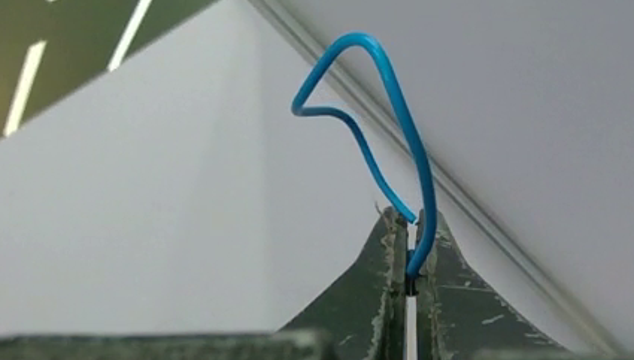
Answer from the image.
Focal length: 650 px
Tell me the distance from the viewpoint to point (466, 126). [inches] Round it. Number only.

39

Point (96, 102) is how far from the camera (inches)? Round it. Number only.

33

Quick one: depth of point (527, 109) (inches)? Round it. Number only.

35

Determine whether point (533, 223) is positioned at a distance of less than 80 inches from the camera.

yep

Tell me how far into the scene point (42, 154) sits, measured from the camera. [inches] Round it. Number only.

31

From this vantage point, how far off is point (585, 70) (inches)? Round it. Number only.

32

